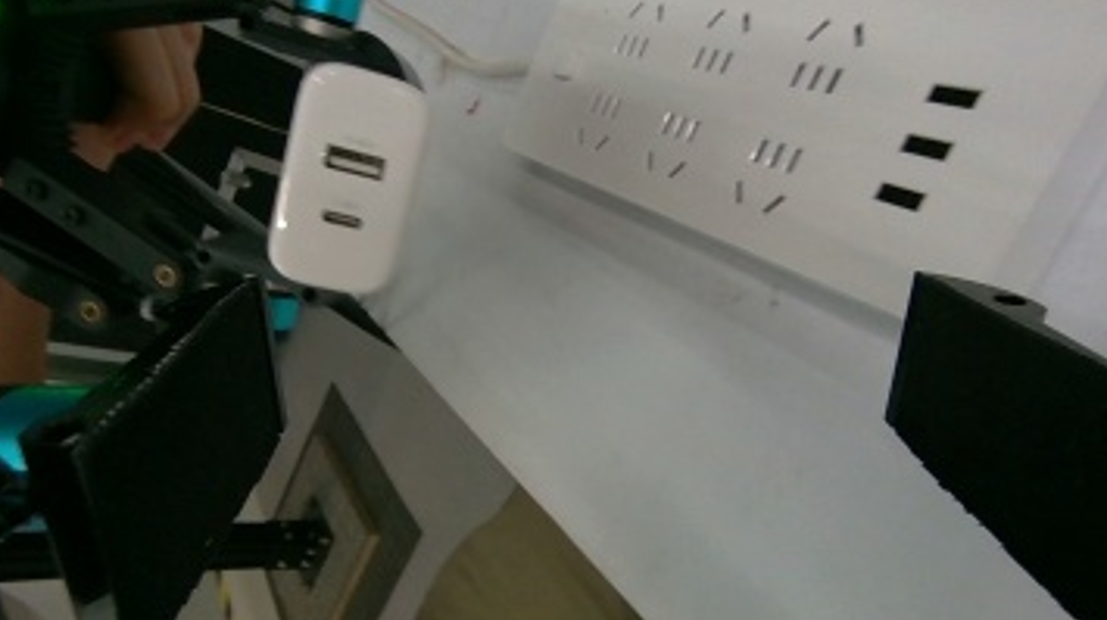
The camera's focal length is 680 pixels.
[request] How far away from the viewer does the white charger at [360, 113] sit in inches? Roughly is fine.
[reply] 6 inches
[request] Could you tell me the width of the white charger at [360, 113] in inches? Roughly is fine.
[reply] 1 inch
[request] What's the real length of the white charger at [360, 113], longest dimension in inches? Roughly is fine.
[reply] 2 inches
